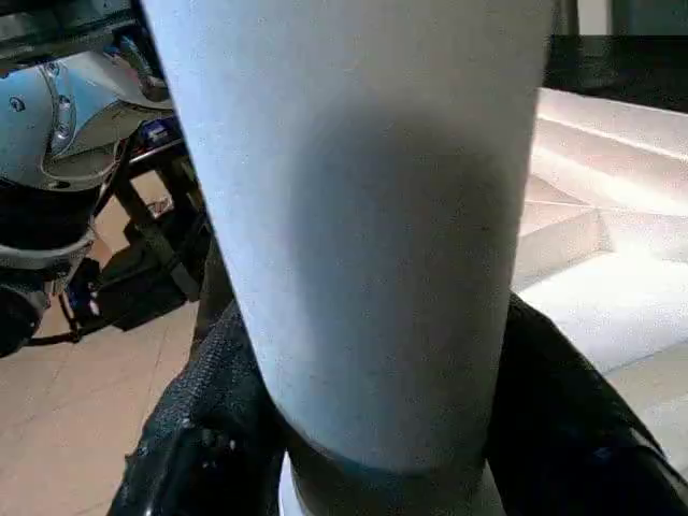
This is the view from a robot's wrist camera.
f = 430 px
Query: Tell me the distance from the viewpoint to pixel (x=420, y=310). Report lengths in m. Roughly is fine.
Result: 0.06 m, roughly.
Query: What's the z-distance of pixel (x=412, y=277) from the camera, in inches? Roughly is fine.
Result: Pixel (x=412, y=277) sits about 2 in away.
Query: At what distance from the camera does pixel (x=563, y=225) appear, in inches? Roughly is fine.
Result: Roughly 12 in.
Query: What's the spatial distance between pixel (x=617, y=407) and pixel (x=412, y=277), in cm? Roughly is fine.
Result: That's roughly 4 cm.
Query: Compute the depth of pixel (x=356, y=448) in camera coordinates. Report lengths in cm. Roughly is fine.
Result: I'd say 7 cm.
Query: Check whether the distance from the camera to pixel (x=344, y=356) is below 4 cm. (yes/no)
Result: no
